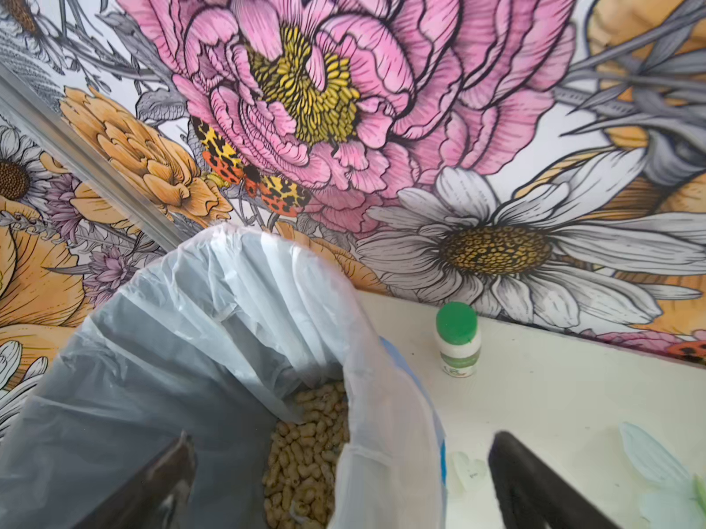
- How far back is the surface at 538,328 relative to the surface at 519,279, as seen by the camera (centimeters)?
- Just about 6.5 cm.
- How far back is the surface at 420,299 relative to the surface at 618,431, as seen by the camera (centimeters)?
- Just about 16.0 cm.
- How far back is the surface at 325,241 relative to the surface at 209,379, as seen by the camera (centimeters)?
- Just about 12.8 cm.
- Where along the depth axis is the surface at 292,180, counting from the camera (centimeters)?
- 35.1 cm or so.
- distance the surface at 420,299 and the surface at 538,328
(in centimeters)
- Approximately 15.7 cm.
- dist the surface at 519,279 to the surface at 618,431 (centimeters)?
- Close to 16.7 cm.
